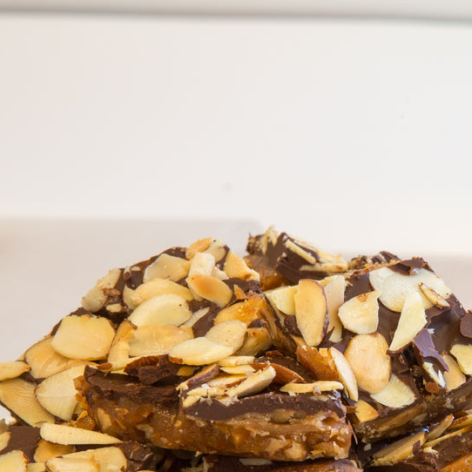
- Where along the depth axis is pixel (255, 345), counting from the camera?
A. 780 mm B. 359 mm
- B
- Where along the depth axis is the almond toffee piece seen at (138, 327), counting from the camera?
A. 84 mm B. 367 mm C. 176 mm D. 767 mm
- B
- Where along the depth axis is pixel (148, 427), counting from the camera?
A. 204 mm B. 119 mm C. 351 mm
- C
